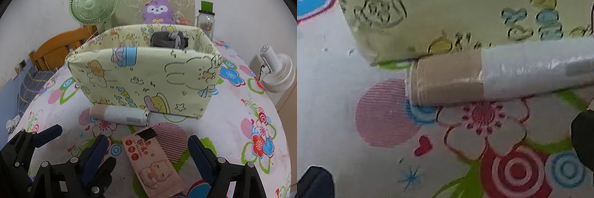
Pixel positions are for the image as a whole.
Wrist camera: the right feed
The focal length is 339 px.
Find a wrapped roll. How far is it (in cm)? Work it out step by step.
Pixel: (512, 71)
Edges: (507, 45), (515, 99)
Apparent span = sqrt((515 - 507)^2 + (99 - 45)^2) = 55 px
Actual span ≈ 2.5 cm
Distance = focal length * actual span / apparent span = 339 * 2.5 / 55 = 15.4 cm
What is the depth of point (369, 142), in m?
0.14
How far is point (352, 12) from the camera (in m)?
0.14
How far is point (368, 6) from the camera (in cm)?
13.8
